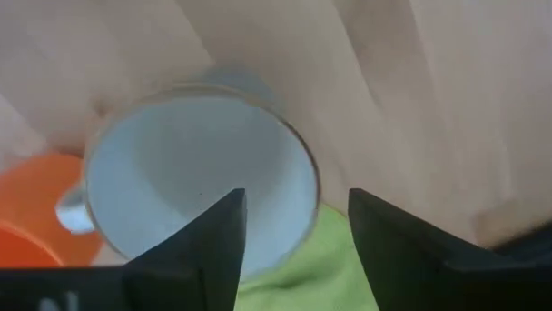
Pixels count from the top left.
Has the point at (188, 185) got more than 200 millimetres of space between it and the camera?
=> no
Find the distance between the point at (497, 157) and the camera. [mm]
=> 260 millimetres
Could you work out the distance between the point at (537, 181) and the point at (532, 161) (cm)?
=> 2.6 centimetres
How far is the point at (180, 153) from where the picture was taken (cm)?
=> 11.1 centimetres
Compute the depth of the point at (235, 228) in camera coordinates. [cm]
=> 8.8 centimetres
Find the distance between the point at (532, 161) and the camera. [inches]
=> 10.5 inches
